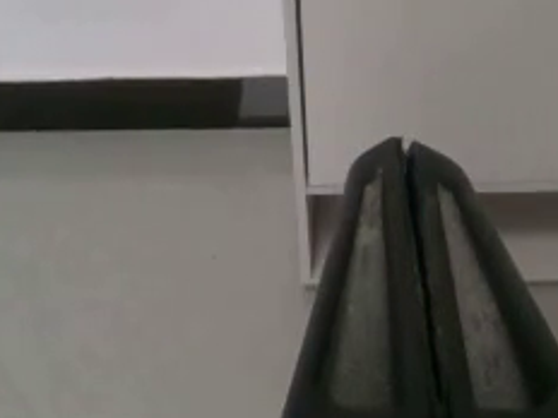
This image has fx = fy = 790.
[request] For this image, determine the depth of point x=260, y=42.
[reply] 925mm
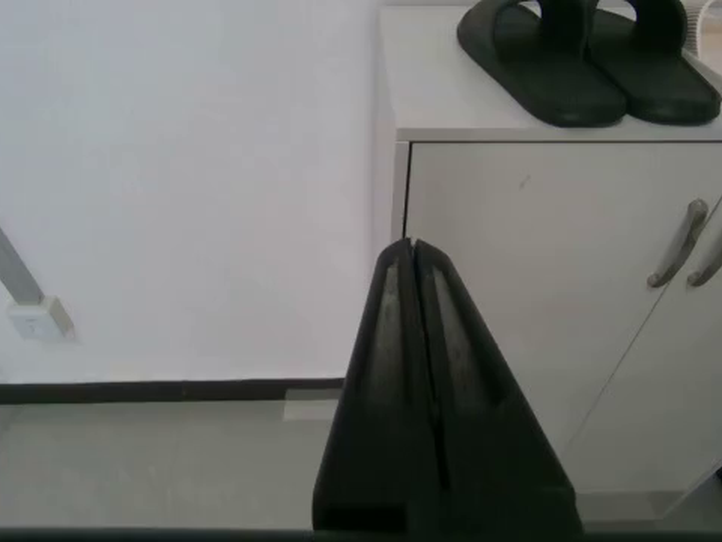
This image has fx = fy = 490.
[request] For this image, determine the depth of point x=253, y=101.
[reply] 620mm
